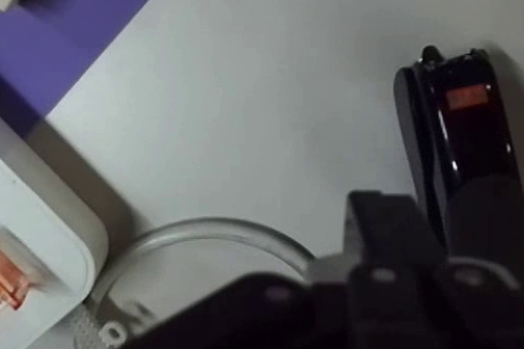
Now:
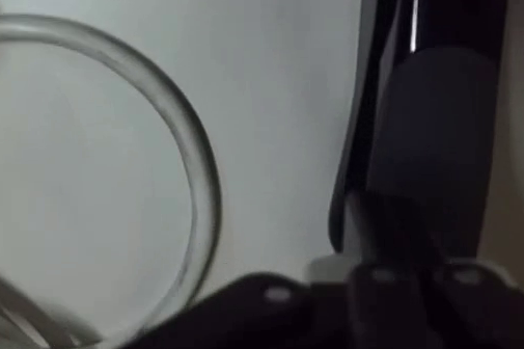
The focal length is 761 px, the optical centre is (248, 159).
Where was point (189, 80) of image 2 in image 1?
[298, 232]
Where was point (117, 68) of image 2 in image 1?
[247, 241]
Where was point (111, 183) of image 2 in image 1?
hidden
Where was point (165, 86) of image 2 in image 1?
[284, 243]
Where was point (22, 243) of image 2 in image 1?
out of view
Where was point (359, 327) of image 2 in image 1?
on the gripper
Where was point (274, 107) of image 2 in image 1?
hidden
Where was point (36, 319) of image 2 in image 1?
out of view
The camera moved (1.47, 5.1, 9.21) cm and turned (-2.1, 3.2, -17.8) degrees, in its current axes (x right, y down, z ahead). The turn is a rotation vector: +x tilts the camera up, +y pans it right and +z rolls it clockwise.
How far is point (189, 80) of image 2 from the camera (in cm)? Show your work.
In image 1: (298, 232)
Lens distortion: small
Corrected for the turn = (298, 232) rotated by (2.1, -3.2, 17.8) degrees = (236, 209)
Disparity in y = 209 - 80 = 129 px
Pixels from centre = 209 - 159 = 50 px
Depth = (focal length · move down - pixels from centre · move ahead) / disparity = (761 · 5.1 - 50 · 9.21) / 129 = (3881.1 - 460.5) / 129 = 3420.6 / 129 = 26.5 cm
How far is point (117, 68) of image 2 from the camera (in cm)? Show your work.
In image 1: (247, 241)
Lens distortion: small
Corrected for the turn = (247, 241) rotated by (2.1, -3.2, 17.8) degrees = (184, 203)
Disparity in y = 203 - 68 = 135 px
Pixels from centre = 203 - 159 = 44 px
Depth = (focal length · move down - pixels from centre · move ahead) / disparity = (761 · 5.1 - 44 · 9.21) / 135 = (3881.1 - 405.24) / 135 = 3475.86 / 135 = 25.7 cm
